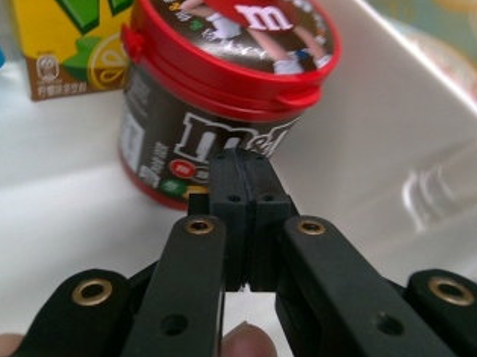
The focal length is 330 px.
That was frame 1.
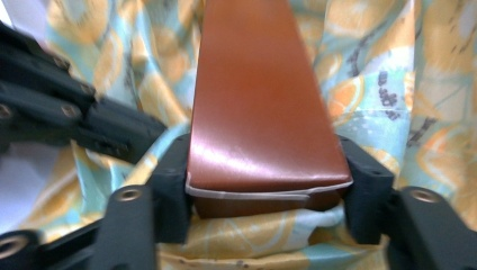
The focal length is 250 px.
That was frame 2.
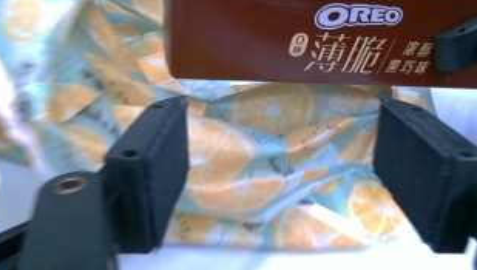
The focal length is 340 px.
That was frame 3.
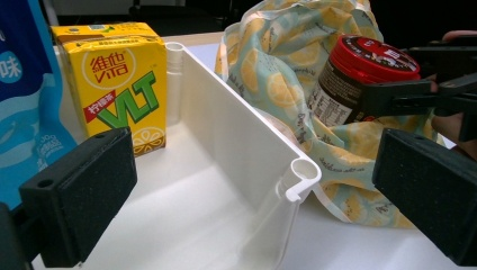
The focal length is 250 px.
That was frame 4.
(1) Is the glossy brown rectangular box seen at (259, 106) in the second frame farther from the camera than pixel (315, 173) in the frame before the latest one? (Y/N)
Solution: N
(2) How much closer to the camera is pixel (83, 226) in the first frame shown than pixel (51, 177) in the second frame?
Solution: 2.3 centimetres
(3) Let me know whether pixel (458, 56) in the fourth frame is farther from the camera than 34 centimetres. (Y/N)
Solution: N
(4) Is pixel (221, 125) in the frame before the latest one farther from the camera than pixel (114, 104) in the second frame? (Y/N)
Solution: Y
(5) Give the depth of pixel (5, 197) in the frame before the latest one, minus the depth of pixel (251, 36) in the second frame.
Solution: 5.5 centimetres
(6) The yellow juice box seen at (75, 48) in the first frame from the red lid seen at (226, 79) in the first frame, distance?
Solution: 8.3 centimetres
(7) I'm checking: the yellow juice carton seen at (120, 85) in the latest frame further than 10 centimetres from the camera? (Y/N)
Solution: Y
